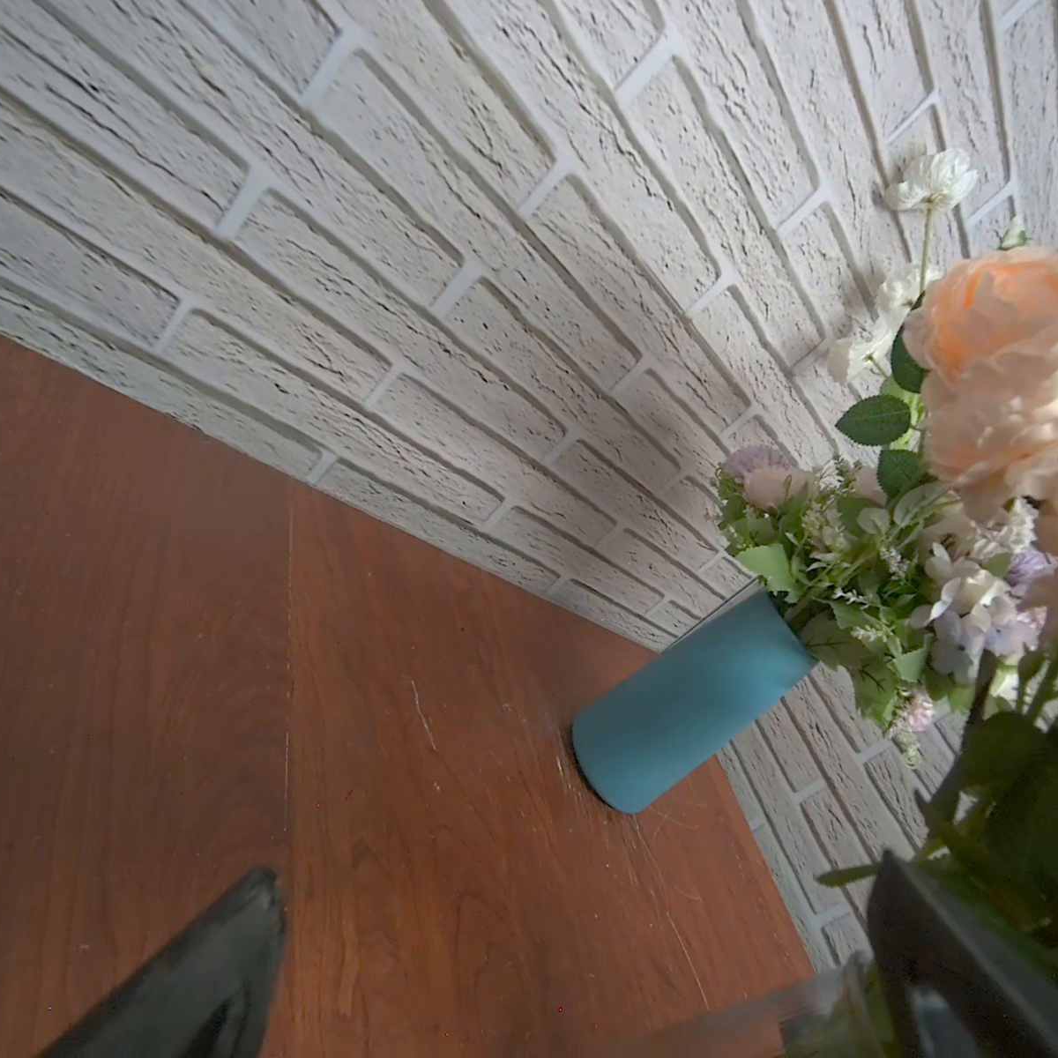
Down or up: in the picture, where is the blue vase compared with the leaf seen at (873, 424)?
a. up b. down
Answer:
b
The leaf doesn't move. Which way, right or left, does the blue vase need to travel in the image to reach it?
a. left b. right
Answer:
b
